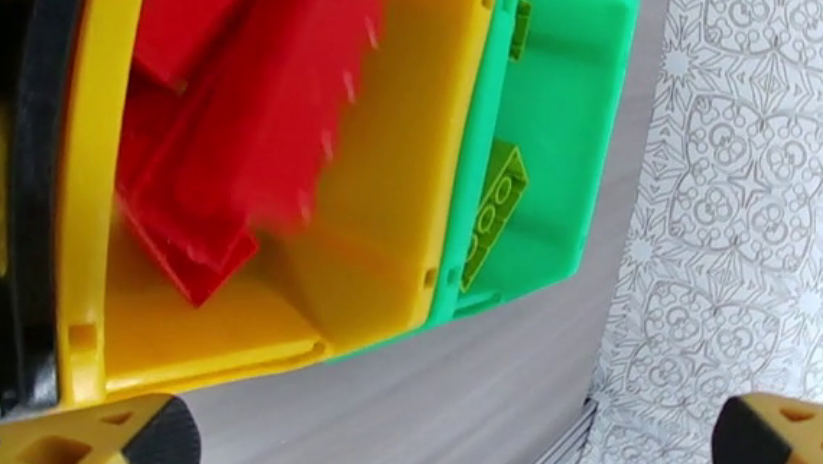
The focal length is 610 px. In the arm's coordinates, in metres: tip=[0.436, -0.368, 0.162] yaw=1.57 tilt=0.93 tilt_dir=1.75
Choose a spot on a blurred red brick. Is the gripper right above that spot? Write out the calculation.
Blurred red brick: at (273, 106)
Where the gripper would land: (90, 214)
Gap right in the image ~ 0.033 m
Gap up in the image ~ 0.038 m
Image right, in the arm's axes = (cos(yaw), sin(yaw)) = (cos(1.57), sin(1.57)) = (0.001, 1.000)
Image up, in the arm's axes = (-sin(yaw), cos(yaw)) = (-1.000, 0.001)
Move = gap right * image right + gap up * image up = 0.033 * (0.001, 1.000) + 0.038 * (-1.000, 0.001) = (-0.038, 0.033) m
Goal = tip + move = (0.436, -0.368) + (-0.038, 0.033) = (0.398, -0.335) m
Distance to move = sqrt((-0.038)**2 + 0.033**2) = 0.050 m
Lined up (within 0.02 m)? 0.050 >= 0.02, so no
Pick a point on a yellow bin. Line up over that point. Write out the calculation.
Yellow bin: at (390, 162)
Where the gripper would land: (90, 214)
Gap right in the image ~ 0.078 m
Gap up in the image ~ 0.010 m
Image right, in the arm's axes = (cos(yaw), sin(yaw)) = (cos(1.57), sin(1.57)) = (0.001, 1.000)
Image up, in the arm's axes = (-sin(yaw), cos(yaw)) = (-1.000, 0.001)
Move = gap right * image right + gap up * image up = 0.078 * (0.001, 1.000) + 0.010 * (-1.000, 0.001) = (-0.010, 0.078) m
Goal = tip + move = (0.436, -0.368) + (-0.010, 0.078) = (0.426, -0.290) m
Distance to move = sqrt((-0.010)**2 + 0.078**2) = 0.079 m
Lined up before moving (within 0.02 m)? 0.079 >= 0.02, so no
